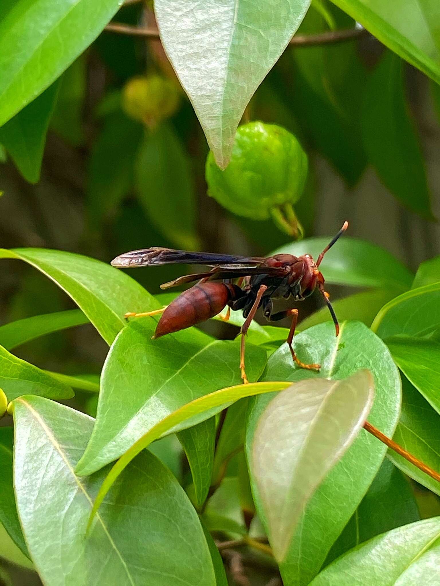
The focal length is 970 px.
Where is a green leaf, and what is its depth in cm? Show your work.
Pixel: (183, 419)
Edges: (91, 512), (285, 382)
Size in pixels = sqrt((285 - 91)**2 + (512 - 382)**2) = 234 px
Physical size ~ 2.3 cm
Distance from the camera = focal length * physical size / size in pixels = 970 * 2.3 / 234 = 9.5 cm
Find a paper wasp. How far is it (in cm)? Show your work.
Pixel: (233, 294)
Edges: (111, 263), (326, 291)
Size in pixels = sqrt((326 - 111)**2 + (291 - 263)**2) = 217 px
Physical size ~ 2.9 cm
Distance from the camera = focal length * physical size / size in pixels = 970 * 2.9 / 217 = 13.0 cm
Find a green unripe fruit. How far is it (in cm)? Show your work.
Pixel: (261, 174)
Edges: (254, 122), (266, 218)
Size in pixels = sqrt((266 - 254)**2 + (218 - 122)**2) = 97 px
Physical size ~ 1.4 cm
Distance from the camera = focal length * physical size / size in pixels = 970 * 1.4 / 97 = 14.0 cm
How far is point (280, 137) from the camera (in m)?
0.141
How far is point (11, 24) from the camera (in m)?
0.123
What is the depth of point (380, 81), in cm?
18.8
